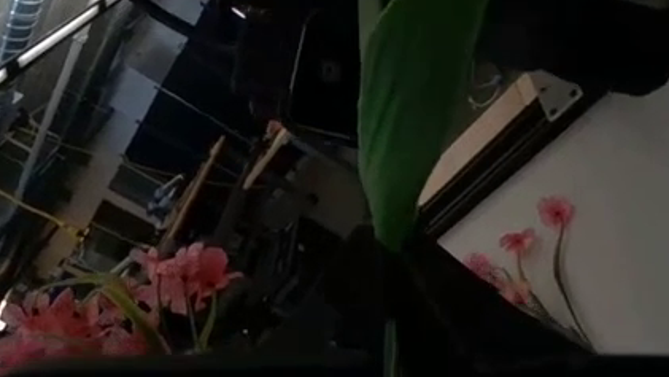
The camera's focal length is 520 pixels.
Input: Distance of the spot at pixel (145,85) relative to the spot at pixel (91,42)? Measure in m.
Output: ~0.62 m
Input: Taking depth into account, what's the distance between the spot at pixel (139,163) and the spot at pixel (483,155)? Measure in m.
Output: Best guess: 4.57 m.
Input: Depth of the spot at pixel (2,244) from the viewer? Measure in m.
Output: Looks like 4.89 m.
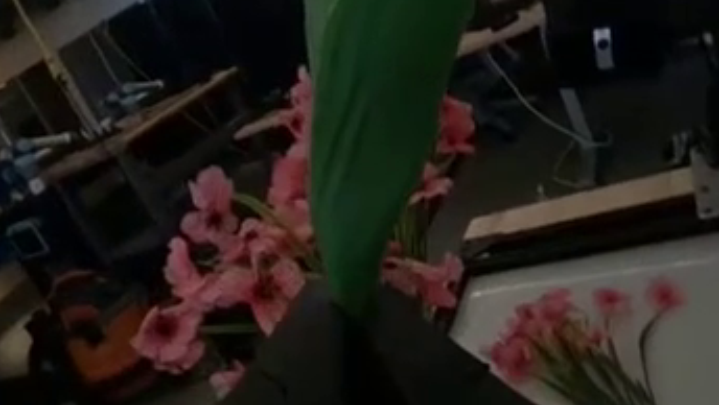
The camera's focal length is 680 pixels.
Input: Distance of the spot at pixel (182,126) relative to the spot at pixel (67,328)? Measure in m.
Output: ~1.52 m
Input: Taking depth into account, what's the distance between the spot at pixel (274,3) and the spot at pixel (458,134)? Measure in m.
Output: Best guess: 4.50 m.
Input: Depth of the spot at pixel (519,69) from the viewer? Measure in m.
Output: Looks like 3.55 m.
